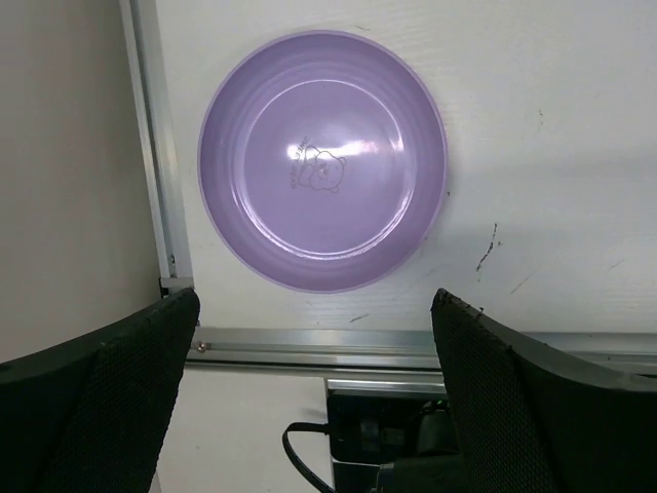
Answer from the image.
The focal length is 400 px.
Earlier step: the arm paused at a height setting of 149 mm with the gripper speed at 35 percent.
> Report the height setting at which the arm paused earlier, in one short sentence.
The arm paused at a height setting of 149 mm.
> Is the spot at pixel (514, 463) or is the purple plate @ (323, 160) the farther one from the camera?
The purple plate @ (323, 160) is the more distant one.
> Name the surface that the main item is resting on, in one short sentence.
It is resting on a white, scuffed flat surface bordered by metal rails.
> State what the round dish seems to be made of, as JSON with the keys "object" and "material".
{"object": "round dish", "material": "plastic"}
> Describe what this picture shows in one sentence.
A round purple plate with a bear design rests on a scuffed white surface edged with metal rails, with two dark gripper fingers reaching in from the bottom corners.
